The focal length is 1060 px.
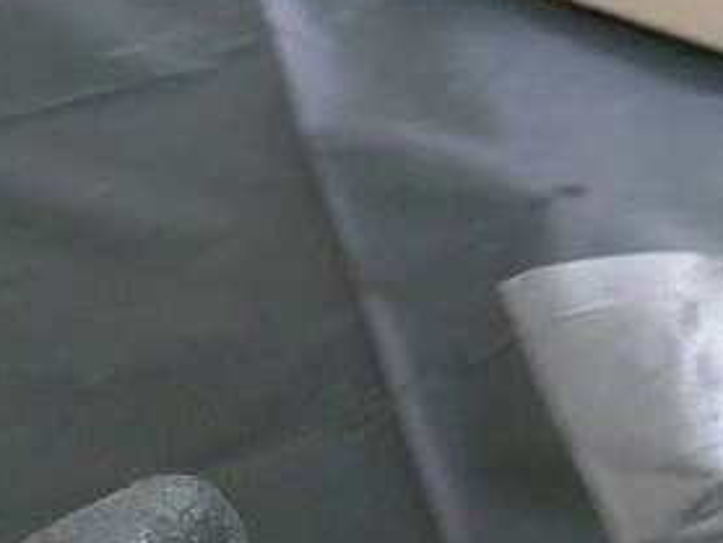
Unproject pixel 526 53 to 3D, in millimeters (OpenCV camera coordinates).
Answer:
(57, -75, 369)

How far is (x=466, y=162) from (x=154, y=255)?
0.093m

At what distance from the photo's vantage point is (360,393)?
240mm

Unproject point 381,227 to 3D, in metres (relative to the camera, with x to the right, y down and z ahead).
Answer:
(0.006, -0.012, 0.294)

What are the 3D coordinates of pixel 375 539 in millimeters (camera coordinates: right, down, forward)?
(3, 52, 205)

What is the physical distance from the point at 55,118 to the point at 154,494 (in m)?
0.338

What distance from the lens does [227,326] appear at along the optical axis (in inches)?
10.87

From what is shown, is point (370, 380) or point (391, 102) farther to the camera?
point (391, 102)

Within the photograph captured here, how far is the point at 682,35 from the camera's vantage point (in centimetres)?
35.0

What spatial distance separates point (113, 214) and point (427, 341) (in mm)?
133

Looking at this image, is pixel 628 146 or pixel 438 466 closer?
pixel 438 466

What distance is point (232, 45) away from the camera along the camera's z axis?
429 millimetres

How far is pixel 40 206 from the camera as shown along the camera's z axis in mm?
357

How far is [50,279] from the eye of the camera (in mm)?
317

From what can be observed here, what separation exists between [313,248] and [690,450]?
129 mm

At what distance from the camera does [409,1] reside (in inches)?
17.07

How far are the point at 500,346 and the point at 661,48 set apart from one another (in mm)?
161

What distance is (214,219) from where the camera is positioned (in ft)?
1.054

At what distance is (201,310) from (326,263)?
0.035 m

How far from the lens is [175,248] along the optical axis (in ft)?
1.030

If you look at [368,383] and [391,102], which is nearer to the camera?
[368,383]
